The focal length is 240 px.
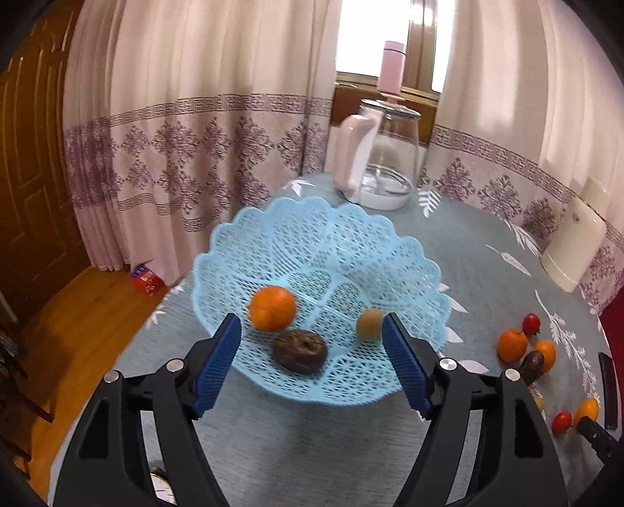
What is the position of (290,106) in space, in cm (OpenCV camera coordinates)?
(-4.7, -37.0, 51.4)

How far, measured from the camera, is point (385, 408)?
6.04 inches

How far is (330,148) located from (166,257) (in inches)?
35.15

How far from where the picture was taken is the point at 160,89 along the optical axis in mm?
571

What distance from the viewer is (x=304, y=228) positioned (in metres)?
0.27

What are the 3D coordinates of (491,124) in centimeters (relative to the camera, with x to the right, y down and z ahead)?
(46.0, -33.0, 40.7)

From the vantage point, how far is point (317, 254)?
27.1 centimetres

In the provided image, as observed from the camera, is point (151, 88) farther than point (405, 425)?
Yes

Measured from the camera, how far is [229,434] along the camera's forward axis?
4.83 inches

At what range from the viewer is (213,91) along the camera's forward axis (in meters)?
0.53

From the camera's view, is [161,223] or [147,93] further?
[161,223]

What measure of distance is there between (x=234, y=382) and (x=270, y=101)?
2.012 ft

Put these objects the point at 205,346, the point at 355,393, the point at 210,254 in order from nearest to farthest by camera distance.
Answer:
the point at 205,346, the point at 355,393, the point at 210,254

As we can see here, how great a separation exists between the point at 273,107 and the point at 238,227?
0.47 meters

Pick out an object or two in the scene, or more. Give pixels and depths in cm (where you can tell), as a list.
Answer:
- red box (146, 281): 103.2 cm
- small yellow-green fruit (369, 323): 19.0 cm
- blue lattice basket (273, 242): 25.5 cm
- glass kettle (384, 156)
- brown wrinkled fruit (299, 351): 15.8 cm
- pink bottle (392, 66): 45.3 cm

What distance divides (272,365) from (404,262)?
0.17 meters

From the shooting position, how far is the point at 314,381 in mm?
154

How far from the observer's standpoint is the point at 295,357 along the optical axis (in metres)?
0.16
